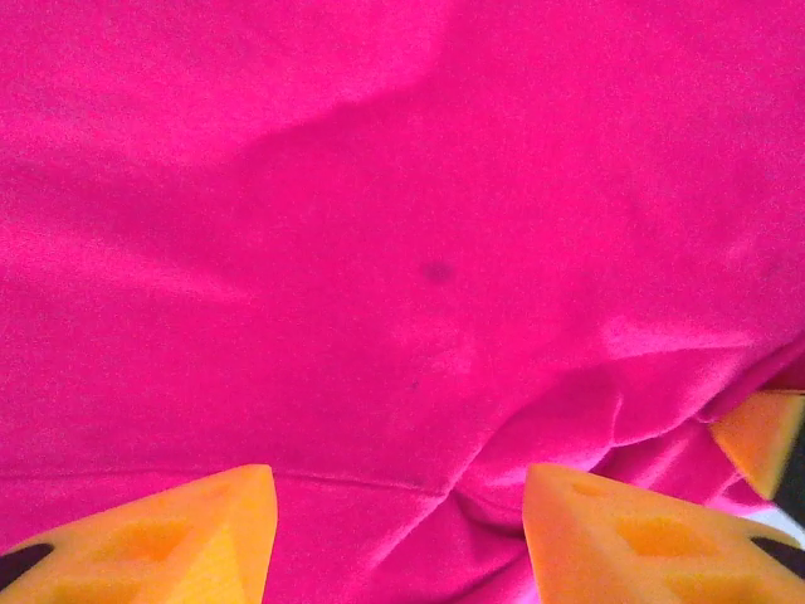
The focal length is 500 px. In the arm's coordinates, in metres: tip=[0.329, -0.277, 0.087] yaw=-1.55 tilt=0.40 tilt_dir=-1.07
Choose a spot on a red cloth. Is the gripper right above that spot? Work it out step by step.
Red cloth: at (398, 252)
Where the gripper would land: (322, 366)
Offset right in the picture ≈ 0.024 m
Offset up in the picture ≈ 0.034 m
Picture right, in the arm's axes = (cos(yaw), sin(yaw)) = (cos(-1.55), sin(-1.55)) = (0.021, -1.000)
Picture up, in the arm's axes = (-sin(yaw), cos(yaw)) = (1.000, 0.021)
Move = offset right × picture right + offset up × picture up = 0.024 × (0.021, -1.000) + 0.034 × (1.000, 0.021) = (0.035, -0.023) m
Goal = tip + move = (0.329, -0.277) + (0.035, -0.023) = (0.364, -0.300) m
Distance to move = √(0.035² + (-0.023)²) = 0.042 m
Lined up (within 0.02 m)? 0.042 ≥ 0.02, so no
